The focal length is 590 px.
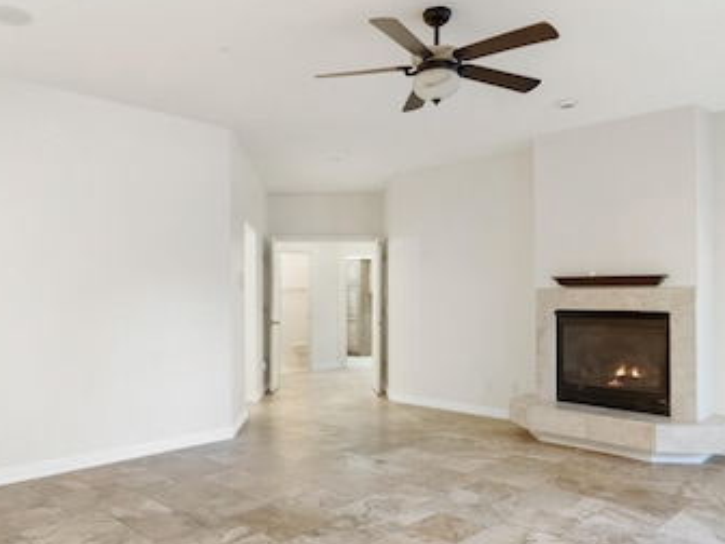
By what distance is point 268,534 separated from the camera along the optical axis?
3.20m

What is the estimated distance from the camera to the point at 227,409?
5.42m

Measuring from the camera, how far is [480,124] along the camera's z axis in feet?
18.0

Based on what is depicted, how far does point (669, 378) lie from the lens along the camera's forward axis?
5007 mm

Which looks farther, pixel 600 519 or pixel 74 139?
pixel 74 139

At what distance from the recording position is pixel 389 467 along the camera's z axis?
4595mm

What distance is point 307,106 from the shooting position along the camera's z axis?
4854 millimetres

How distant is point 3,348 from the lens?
4.01 metres

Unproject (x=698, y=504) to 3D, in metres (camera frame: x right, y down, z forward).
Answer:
(2.16, 1.52, 3.92)

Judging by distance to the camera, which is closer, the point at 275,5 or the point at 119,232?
the point at 275,5

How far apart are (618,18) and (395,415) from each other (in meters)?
4.58

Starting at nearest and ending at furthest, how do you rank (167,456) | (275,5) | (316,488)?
(275,5) < (316,488) < (167,456)

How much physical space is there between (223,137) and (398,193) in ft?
9.38

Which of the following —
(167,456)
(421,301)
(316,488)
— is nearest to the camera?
(316,488)

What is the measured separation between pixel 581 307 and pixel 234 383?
3349 mm

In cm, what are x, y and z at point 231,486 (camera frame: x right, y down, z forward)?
(-94, 153, 402)

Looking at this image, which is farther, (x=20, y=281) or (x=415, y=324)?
(x=415, y=324)

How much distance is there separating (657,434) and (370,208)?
4916 mm

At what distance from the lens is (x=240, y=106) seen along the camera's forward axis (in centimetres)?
483

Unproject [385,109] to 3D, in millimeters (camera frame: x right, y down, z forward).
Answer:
(163, -1344, 4962)

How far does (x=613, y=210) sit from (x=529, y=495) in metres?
2.77

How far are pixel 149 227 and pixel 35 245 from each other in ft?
3.08

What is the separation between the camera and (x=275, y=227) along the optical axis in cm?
856
